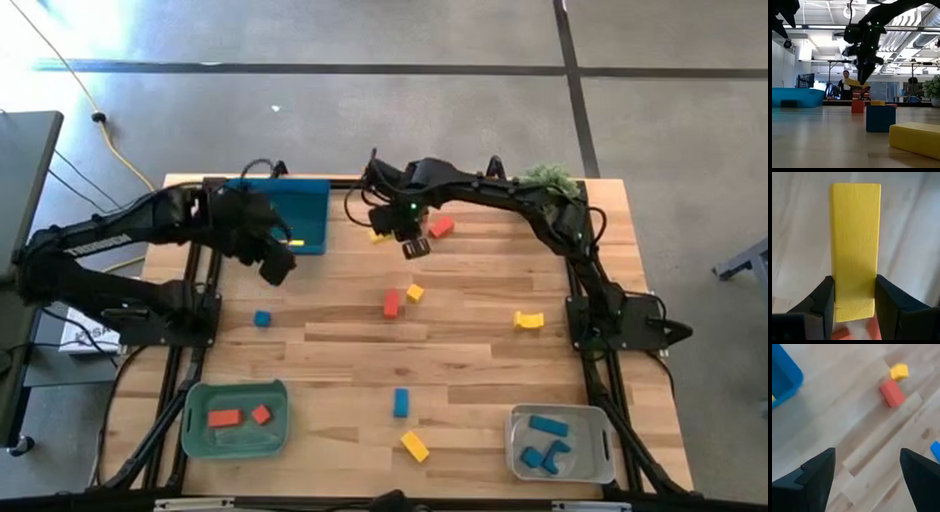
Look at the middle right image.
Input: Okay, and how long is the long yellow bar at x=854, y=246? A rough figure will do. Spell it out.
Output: nine centimetres
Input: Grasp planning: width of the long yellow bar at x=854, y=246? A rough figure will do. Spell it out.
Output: three centimetres
